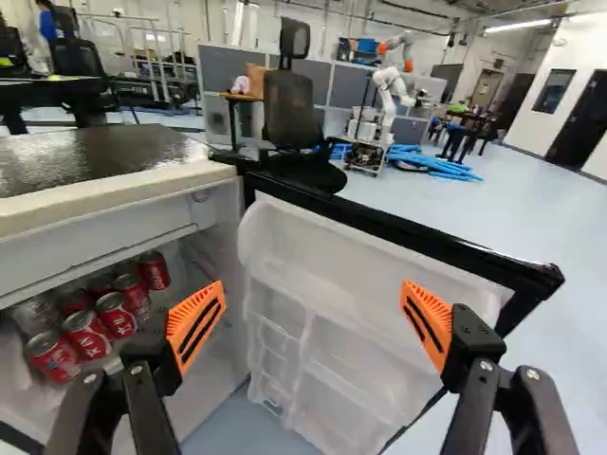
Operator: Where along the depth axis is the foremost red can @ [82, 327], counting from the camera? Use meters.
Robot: Around 0.429 meters
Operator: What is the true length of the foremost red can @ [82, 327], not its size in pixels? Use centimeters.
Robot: Around 11.3 centimeters
